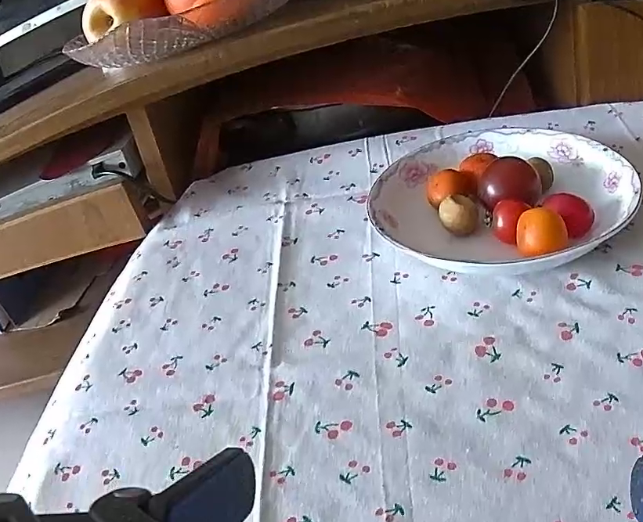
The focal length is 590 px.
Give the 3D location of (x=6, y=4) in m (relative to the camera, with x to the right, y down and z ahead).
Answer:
(-0.430, -0.339, 0.635)

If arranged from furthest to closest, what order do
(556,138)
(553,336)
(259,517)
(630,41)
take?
(630,41) → (556,138) → (553,336) → (259,517)

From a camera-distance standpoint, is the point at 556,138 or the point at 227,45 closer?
the point at 556,138

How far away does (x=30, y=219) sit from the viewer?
519mm

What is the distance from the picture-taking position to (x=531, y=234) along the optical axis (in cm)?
31.8

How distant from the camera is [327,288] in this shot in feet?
1.246

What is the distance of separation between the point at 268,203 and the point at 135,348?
0.591ft

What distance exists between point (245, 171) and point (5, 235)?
258 millimetres

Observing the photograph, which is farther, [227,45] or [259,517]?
[227,45]

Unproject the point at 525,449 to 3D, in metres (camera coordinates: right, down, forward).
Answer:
(0.090, 0.085, 0.241)

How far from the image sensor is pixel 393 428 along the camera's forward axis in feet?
0.893

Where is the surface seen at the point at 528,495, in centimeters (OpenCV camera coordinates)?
(8.5, 9.9, 22.1)

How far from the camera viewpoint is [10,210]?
0.572 m

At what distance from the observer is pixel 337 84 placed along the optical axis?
561mm

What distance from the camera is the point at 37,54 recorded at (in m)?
0.788

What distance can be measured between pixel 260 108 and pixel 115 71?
0.152 m

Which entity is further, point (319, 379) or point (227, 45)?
point (227, 45)

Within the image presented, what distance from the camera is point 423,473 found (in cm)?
24.6

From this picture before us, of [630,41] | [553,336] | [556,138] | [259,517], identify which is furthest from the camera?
[630,41]

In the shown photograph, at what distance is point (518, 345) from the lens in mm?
296

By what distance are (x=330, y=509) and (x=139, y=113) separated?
0.404m

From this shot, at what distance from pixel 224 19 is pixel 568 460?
408 mm

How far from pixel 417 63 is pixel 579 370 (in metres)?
0.389
